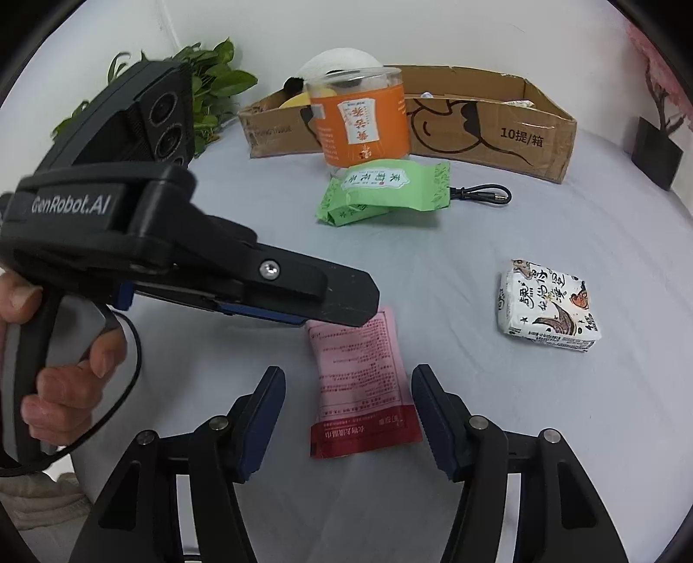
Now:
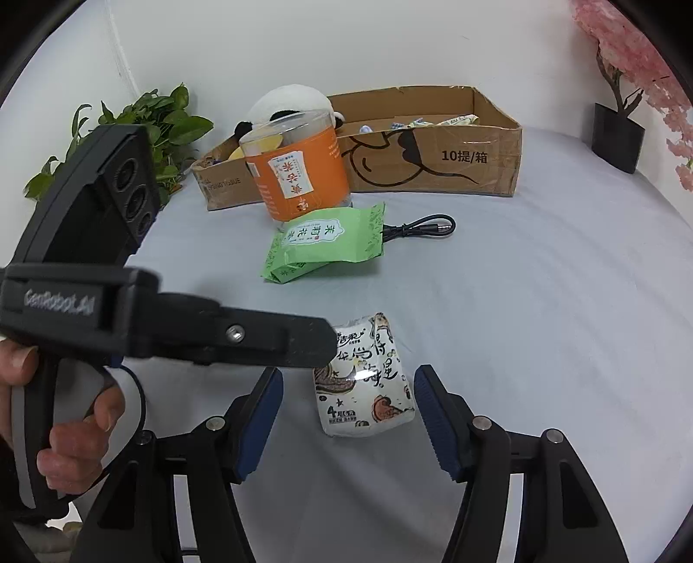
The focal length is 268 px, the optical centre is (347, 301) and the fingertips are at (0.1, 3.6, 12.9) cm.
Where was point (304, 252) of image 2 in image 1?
[368, 194]
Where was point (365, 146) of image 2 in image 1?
[428, 110]
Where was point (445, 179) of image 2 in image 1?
[500, 155]
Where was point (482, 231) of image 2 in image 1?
[535, 208]
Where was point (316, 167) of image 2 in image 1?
[385, 118]
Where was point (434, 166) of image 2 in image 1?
[492, 140]
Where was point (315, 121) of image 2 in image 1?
[388, 75]
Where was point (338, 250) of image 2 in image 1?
[404, 197]
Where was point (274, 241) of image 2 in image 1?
[330, 186]
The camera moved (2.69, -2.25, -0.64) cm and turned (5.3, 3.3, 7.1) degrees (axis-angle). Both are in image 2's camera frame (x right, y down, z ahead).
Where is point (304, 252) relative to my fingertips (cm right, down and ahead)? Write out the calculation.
In image 1: (368, 194)
Lens distortion: small
Corrected for the turn = (368, 194) rotated by (-5.3, -3.3, -7.1) degrees = (341, 221)
Disparity in x = 341 - 304 = 37 px
Pixels from centre = 341 - 347 = -6 px
Depth = (focal length × move right - pixels from centre × move ahead) / disparity = (268 × 2.69 - (-6) × (-0.64)) / 37 = (720.92 - 3.84) / 37 = 717.08 / 37 = 19.4 cm
Right of the camera = (x - centre x) × depth / focal length = (304 - 347) × 19.4 / 268 = -3.1 cm
Down from the camera = (y - centre y) × depth / focal length = (252 - 301) × 19.4 / 268 = -3.5 cm
From the fingertips = (right, down, depth) - fingertips = (-3.1, -3.5, 19.4) - (0.1, 3.6, 12.9) = (-3.2, -7.1, 6.5) cm
Between the fingers? no
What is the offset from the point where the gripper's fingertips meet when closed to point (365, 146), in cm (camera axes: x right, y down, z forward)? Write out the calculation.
In image 1: (428, 110)
Lens distortion: too large to triangulate
Depth ≈ 23.0 cm
Right of the camera ≈ 1.8 cm
Down from the camera ≈ -15.2 cm
From the fingertips = (right, down, depth) - fingertips = (1.8, -15.2, 23.0) - (0.1, 3.6, 12.9) = (1.7, -18.8, 10.1) cm
Between the fingers? no
